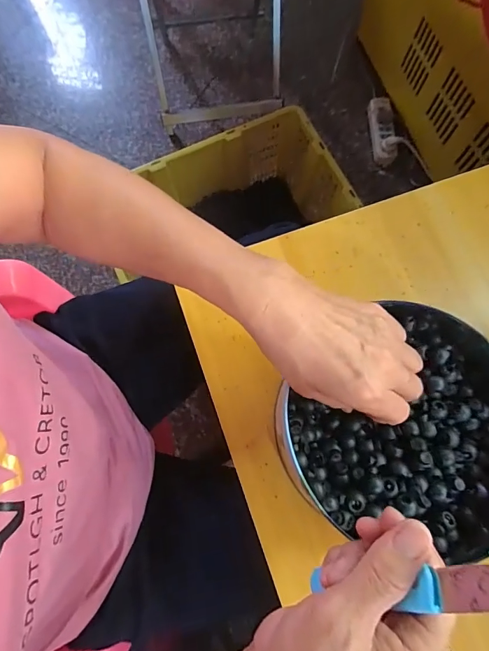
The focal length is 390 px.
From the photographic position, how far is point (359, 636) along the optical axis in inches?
7.47

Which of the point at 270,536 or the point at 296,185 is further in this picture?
the point at 296,185

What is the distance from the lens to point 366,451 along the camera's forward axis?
319mm

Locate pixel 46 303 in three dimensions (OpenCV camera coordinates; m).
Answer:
(-0.258, -0.028, 0.497)

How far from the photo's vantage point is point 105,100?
112.5 cm

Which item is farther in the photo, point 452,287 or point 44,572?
point 452,287

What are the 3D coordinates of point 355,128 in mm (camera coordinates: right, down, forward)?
(301, -539, 1074)

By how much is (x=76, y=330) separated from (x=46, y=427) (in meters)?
0.249

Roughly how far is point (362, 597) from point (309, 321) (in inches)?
5.98

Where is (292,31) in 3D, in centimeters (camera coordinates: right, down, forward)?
(16.7, -103.3, 136.6)

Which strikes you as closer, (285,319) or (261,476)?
(285,319)

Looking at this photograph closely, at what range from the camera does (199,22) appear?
108.1 cm

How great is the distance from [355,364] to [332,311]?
0.127 feet

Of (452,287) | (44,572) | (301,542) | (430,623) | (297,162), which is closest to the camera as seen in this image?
(430,623)

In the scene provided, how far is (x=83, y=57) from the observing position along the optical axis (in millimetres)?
1141

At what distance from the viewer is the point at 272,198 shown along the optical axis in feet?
3.228

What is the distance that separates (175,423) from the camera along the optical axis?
87.7 cm

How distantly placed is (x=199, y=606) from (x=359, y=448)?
251 mm

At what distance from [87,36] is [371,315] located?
137.9 centimetres

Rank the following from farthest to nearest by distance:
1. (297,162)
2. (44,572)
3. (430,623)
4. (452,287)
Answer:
1. (297,162)
2. (452,287)
3. (44,572)
4. (430,623)

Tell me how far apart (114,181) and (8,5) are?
1.420 metres

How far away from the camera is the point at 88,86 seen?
3.814 feet

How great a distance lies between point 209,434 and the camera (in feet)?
2.888
